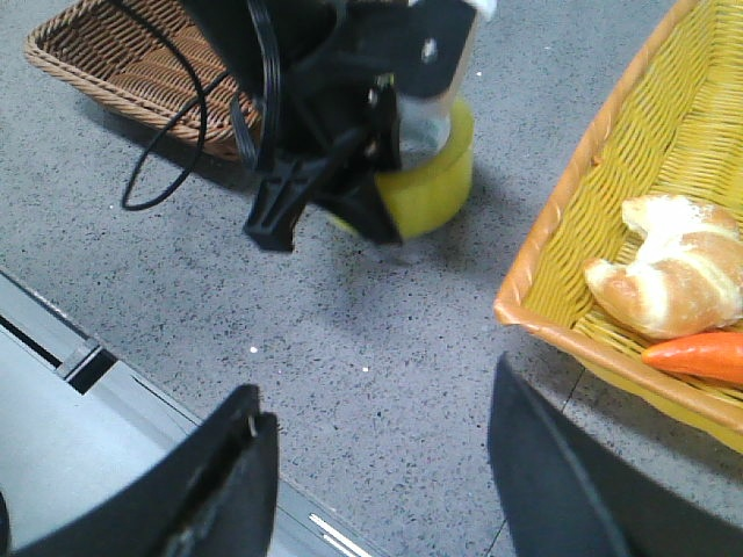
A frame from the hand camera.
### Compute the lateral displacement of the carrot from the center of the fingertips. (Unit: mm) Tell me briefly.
Roughly 171 mm right for the carrot.

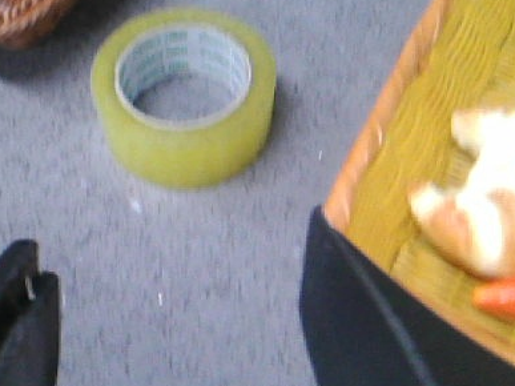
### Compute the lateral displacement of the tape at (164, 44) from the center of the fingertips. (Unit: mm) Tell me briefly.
Roughly 4 mm left for the tape.

